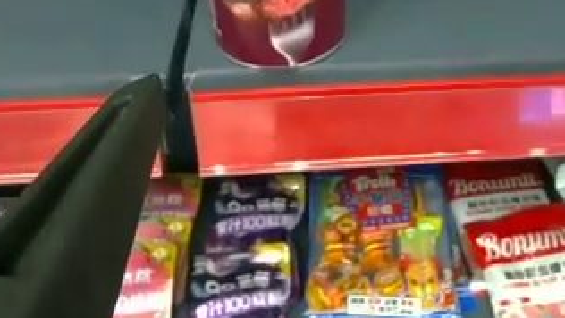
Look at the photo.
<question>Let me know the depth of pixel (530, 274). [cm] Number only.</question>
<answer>59.3</answer>
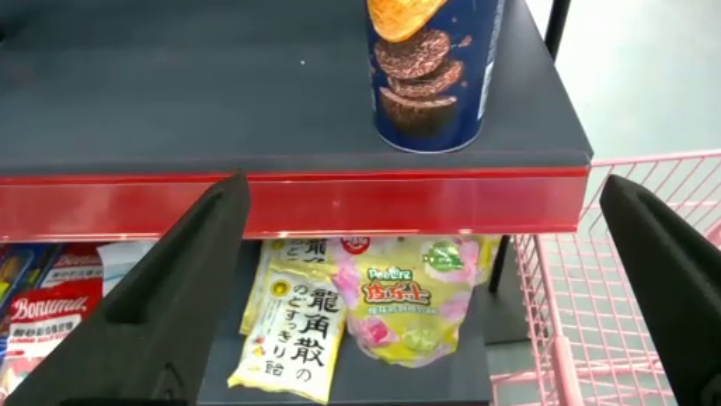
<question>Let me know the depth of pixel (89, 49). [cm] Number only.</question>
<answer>38.8</answer>
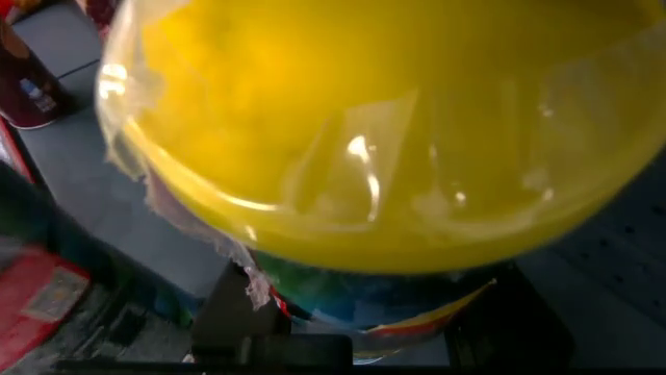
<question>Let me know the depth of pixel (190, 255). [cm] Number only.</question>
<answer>30.3</answer>
